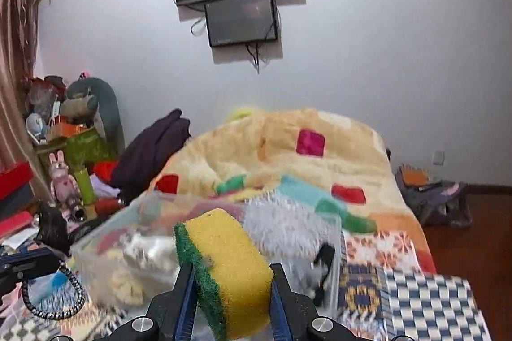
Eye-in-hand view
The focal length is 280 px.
- Tell me: right or left, which way does the checkered cloth at (434, 310) have to move to be centred across the width of the photo?
- Left.
- Is the yellow sponge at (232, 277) too wide to grasp if the fingers open to 20 mm? Return a boolean.
- True
- which direction does the checkered cloth at (434, 310) need to be dragged to reach the yellow sponge, right or left?
- Left.
- would the checkered cloth at (434, 310) travel farther from the camera or closer to it on its way to the yellow sponge?
- Closer.
